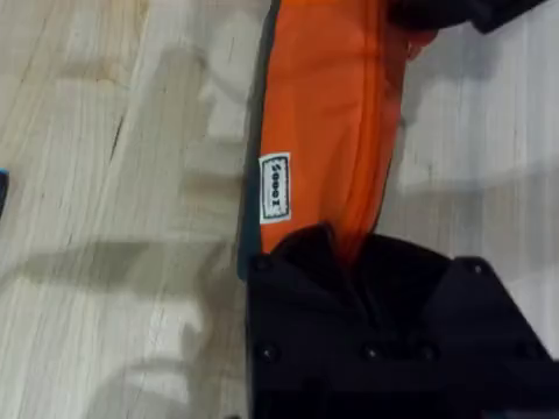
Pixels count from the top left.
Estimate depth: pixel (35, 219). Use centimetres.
23.9 centimeters
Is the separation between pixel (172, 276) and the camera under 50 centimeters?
yep
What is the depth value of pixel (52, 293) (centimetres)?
23.3 centimeters
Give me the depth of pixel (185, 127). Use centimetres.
27.2 centimeters
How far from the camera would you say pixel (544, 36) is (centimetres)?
35.3 centimeters
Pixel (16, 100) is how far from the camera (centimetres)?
25.2 centimeters
